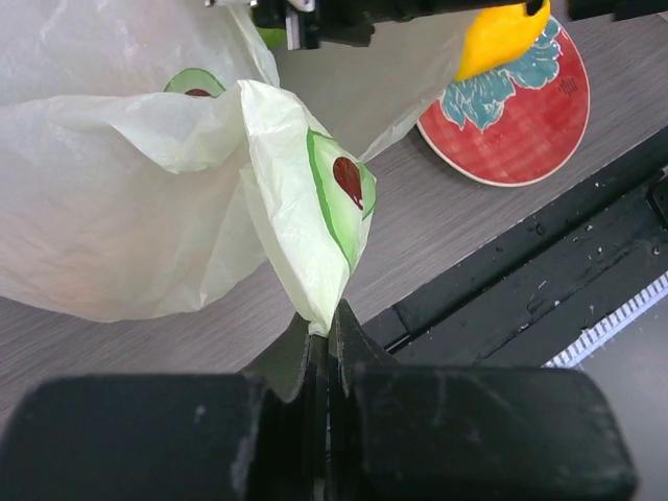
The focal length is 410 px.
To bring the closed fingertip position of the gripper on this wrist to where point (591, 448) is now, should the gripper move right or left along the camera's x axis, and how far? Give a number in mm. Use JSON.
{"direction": "right", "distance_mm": 23}

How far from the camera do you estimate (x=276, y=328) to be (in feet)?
1.288

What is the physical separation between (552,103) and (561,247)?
162 millimetres

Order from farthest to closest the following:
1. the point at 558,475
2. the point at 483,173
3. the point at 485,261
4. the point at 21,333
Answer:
1. the point at 485,261
2. the point at 483,173
3. the point at 21,333
4. the point at 558,475

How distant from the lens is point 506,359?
1.426ft

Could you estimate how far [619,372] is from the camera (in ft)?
1.533

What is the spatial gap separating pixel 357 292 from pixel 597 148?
34.0cm

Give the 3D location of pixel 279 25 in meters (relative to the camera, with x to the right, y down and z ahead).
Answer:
(-0.030, -0.121, 0.217)

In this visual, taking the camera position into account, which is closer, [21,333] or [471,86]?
[21,333]

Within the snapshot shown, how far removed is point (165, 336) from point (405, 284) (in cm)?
23.7

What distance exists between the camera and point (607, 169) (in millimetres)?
503

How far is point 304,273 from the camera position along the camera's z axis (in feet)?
0.375

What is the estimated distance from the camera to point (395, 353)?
1.363ft

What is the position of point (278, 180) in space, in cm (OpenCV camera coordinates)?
(-1.7, -2.1, 12.0)

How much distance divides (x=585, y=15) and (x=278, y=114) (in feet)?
0.520

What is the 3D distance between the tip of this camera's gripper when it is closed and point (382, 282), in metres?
0.273

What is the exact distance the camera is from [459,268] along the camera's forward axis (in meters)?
0.449

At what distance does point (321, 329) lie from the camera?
10.8 cm

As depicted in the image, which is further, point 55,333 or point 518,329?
point 518,329

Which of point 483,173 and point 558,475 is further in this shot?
point 483,173

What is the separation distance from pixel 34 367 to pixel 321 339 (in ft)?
1.194

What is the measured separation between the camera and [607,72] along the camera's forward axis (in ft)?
1.616

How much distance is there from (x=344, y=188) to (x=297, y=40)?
128 mm

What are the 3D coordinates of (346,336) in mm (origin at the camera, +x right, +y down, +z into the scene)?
(3, 21, 101)

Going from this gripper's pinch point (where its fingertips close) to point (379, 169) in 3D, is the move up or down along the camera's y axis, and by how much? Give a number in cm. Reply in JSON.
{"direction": "up", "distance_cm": 10.4}

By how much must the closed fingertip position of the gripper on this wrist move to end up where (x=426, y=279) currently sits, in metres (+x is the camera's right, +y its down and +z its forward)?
(0.099, 0.009, 0.278)

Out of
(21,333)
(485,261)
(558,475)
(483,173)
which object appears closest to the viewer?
(558,475)
